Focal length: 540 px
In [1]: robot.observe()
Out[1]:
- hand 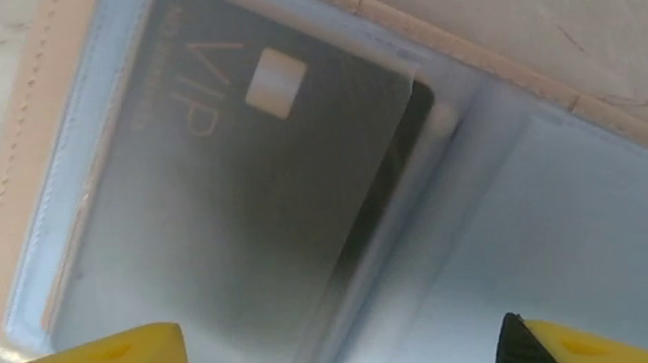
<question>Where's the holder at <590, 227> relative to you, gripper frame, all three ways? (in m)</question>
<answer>right 0.046 meters / up 0.015 meters / forward 0.015 meters</answer>
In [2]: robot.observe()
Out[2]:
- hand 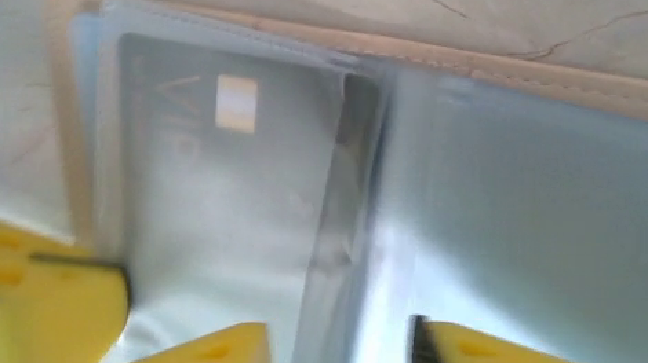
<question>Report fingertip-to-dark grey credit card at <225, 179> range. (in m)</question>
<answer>0.042 meters</answer>
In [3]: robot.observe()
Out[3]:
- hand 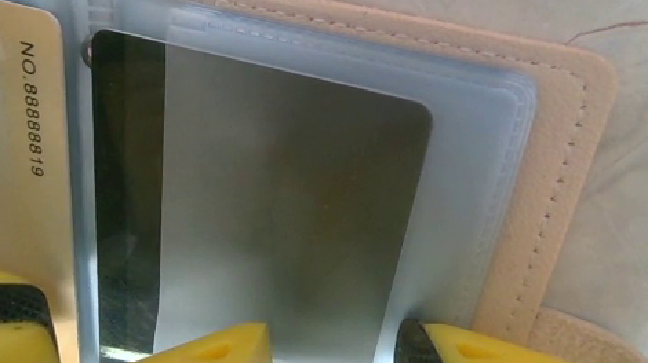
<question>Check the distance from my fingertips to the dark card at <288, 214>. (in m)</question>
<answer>0.026 meters</answer>
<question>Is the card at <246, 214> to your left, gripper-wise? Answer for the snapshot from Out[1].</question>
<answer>yes</answer>
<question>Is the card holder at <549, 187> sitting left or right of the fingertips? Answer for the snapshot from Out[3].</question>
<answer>right</answer>
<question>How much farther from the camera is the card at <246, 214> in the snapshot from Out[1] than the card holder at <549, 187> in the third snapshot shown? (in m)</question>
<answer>0.026 meters</answer>
